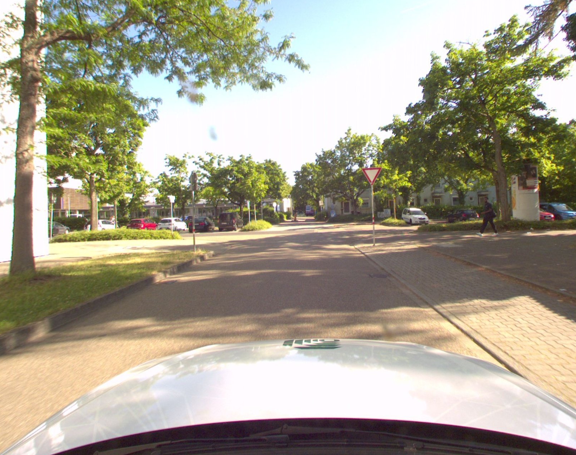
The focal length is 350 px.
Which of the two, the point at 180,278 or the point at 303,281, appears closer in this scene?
the point at 303,281

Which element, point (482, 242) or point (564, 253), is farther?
point (482, 242)

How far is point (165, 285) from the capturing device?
8.10 meters

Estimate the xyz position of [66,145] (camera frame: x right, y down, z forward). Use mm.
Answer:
(-5038, -1863, 8086)

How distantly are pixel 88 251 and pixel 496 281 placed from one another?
50.9 feet

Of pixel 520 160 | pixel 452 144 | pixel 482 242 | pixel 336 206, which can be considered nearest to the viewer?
pixel 482 242

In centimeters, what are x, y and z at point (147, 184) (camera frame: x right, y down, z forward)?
(-1898, -588, 4785)

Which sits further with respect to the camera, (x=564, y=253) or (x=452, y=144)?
(x=452, y=144)

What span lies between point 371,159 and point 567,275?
120 feet

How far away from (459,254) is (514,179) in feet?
46.3

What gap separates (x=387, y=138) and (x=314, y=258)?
3466 centimetres

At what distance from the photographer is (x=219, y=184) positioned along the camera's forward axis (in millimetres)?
37590

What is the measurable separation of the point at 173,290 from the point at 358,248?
330 inches

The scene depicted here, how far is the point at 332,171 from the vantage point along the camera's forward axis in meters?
42.4

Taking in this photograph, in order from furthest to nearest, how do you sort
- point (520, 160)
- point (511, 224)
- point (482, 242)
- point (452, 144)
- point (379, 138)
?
point (379, 138) > point (520, 160) > point (452, 144) > point (511, 224) > point (482, 242)

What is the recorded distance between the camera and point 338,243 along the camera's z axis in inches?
638

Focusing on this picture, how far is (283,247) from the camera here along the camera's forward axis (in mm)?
15166

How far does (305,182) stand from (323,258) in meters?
62.1

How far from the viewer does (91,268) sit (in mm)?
9908

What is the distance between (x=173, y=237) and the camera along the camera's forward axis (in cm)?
2249

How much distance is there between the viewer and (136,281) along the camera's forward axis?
7.90m

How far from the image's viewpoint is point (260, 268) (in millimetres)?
9627

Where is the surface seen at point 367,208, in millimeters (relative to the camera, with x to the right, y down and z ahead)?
(11984, -2947, 51184)
